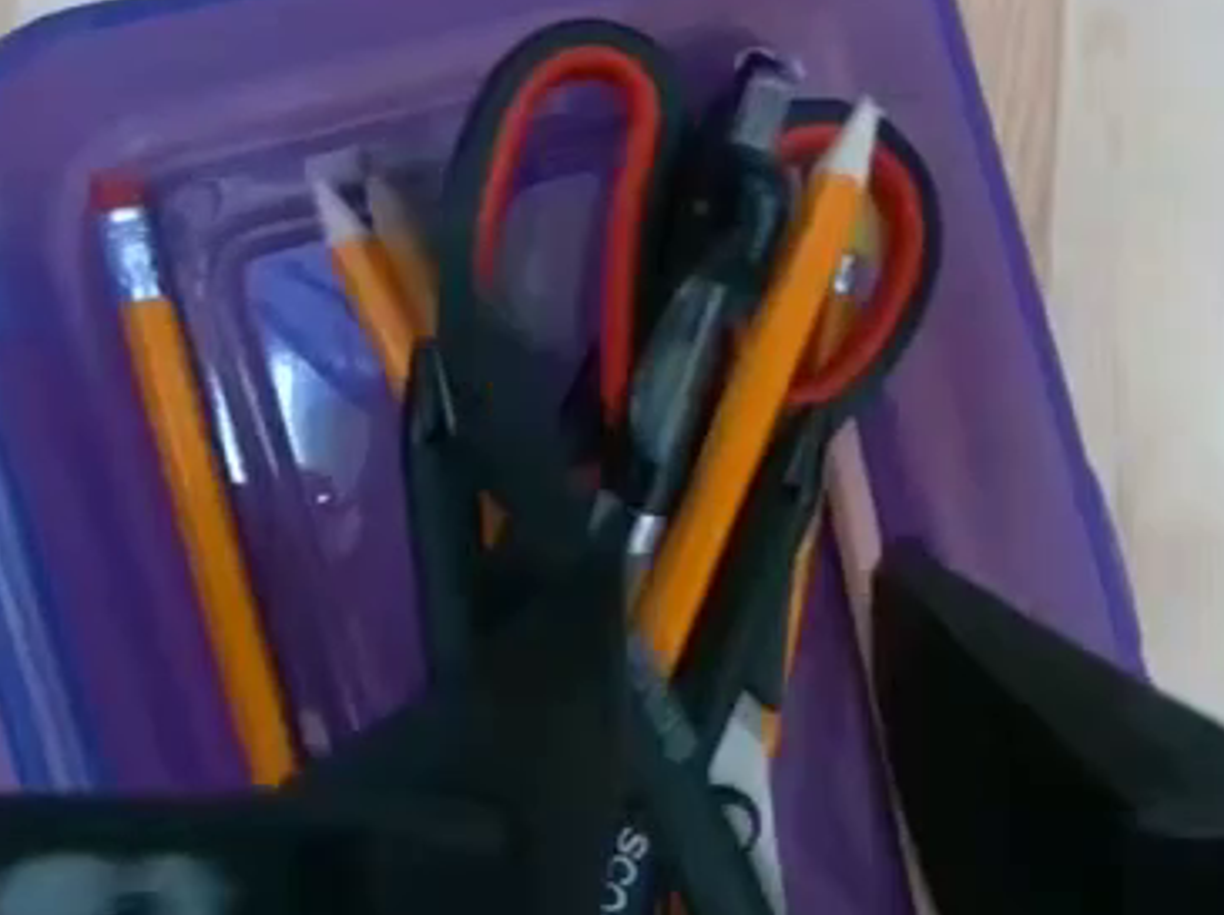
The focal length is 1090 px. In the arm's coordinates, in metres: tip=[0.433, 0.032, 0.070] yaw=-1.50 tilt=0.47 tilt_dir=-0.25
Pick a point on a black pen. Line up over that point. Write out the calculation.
Black pen: at (675, 383)
Where the gripper would land: (697, 575)
Gap right in the picture ≈ -0.003 m
Gap up in the picture ≈ 0.025 m
Picture right, in the arm's axes = (cos(yaw), sin(yaw)) = (cos(-1.50), sin(-1.50)) = (0.071, -0.997)
Picture up, in the arm's axes = (-sin(yaw), cos(yaw)) = (0.997, 0.071)
Move = gap right * picture right + gap up * picture up = -0.003 * (0.071, -0.997) + 0.025 * (0.997, 0.071) = (0.025, 0.005) m
New position = tip + move = (0.433, 0.032) + (0.025, 0.005) = (0.458, 0.037) m
Distance to move = sqrt(0.025^2 + 0.005^2) = 0.025 m
Already lined up (within 0.02 m)? 0.025 >= 0.02, so no
